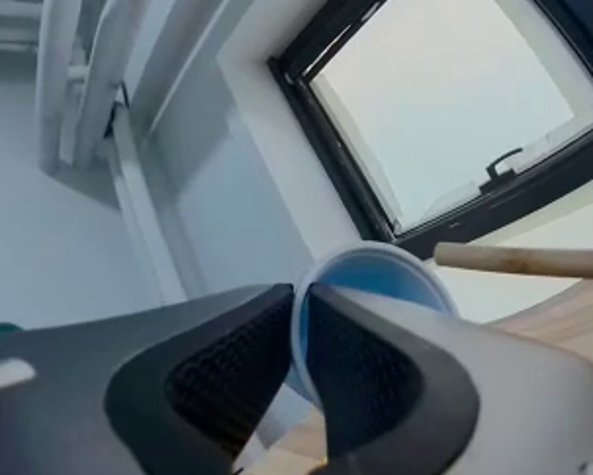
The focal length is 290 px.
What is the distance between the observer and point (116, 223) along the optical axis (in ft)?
5.042

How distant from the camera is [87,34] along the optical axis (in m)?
1.339

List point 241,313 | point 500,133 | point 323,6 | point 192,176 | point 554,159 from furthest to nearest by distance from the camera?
point 192,176, point 323,6, point 500,133, point 554,159, point 241,313

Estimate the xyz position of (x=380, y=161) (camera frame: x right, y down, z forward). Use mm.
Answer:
(307, -266, 1021)

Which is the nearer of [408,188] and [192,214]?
[408,188]

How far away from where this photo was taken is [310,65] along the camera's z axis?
977mm

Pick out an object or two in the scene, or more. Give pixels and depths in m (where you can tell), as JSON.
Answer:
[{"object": "peg", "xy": [552, 262], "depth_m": 0.084}, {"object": "blue cup", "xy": [366, 278]}]

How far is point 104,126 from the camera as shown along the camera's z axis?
120.8cm

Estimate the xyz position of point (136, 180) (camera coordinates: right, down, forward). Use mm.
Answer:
(-717, -218, 1218)

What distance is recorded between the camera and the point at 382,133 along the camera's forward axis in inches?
38.22

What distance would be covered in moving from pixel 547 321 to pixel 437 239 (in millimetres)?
483

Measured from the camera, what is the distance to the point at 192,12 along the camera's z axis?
86.5 centimetres

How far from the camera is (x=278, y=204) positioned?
2.956ft

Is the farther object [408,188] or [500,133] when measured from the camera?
[408,188]

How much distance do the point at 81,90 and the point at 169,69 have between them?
53.3 centimetres

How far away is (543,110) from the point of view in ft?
2.050

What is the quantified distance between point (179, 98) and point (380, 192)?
3.072ft

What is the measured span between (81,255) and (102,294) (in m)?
0.228
